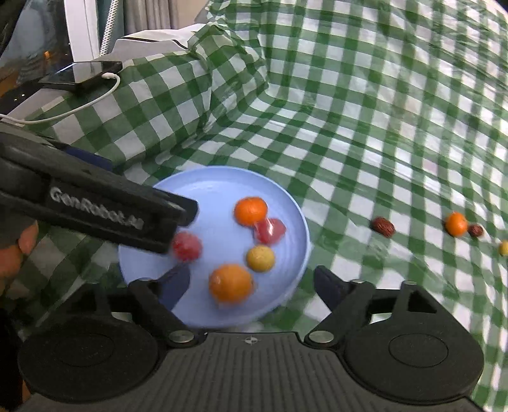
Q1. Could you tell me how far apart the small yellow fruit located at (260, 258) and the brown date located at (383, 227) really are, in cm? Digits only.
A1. 16.4

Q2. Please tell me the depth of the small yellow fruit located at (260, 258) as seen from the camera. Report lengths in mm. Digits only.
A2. 223

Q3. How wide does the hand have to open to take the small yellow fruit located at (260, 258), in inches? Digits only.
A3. 1.1

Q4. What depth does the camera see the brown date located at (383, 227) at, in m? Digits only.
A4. 0.266

